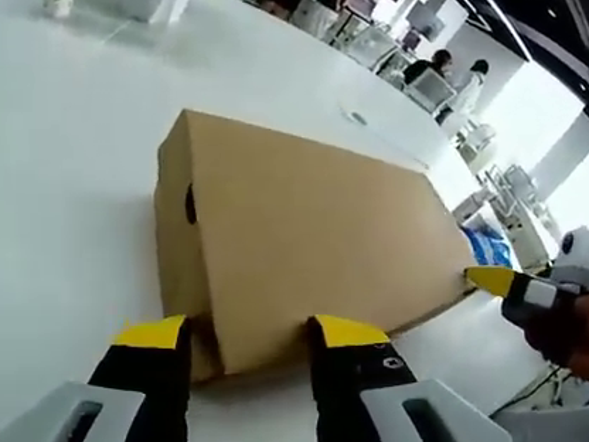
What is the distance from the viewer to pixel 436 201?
0.941ft

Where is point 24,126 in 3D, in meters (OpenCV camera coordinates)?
(-0.243, -0.079, 0.178)

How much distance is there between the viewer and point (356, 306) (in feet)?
0.50

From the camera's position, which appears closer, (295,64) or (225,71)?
(225,71)

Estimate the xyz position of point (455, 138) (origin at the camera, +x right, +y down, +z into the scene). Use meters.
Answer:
(2.653, -1.241, 4.219)

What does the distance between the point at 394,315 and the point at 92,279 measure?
0.19m

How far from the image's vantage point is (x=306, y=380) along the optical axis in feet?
0.69

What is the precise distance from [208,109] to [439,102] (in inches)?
127.55

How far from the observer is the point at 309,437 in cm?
18.3

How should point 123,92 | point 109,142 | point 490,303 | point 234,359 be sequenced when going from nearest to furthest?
point 234,359 < point 109,142 < point 123,92 < point 490,303

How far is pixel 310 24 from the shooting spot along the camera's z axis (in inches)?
94.81

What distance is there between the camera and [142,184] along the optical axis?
8.97 inches

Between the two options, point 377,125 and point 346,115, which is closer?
point 346,115

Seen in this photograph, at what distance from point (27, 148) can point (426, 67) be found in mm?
3430

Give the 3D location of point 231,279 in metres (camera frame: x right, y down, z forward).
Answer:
(-0.025, 0.025, 0.120)

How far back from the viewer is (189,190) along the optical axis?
13.8 cm

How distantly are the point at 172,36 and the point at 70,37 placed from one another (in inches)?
7.36

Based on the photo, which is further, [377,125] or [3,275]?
[377,125]

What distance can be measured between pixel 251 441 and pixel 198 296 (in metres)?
0.13

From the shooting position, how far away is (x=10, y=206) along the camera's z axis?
0.473 ft

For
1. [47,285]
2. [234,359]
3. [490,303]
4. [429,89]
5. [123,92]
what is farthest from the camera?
[429,89]

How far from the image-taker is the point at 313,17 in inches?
92.81

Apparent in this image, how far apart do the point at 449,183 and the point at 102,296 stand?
2.638 feet
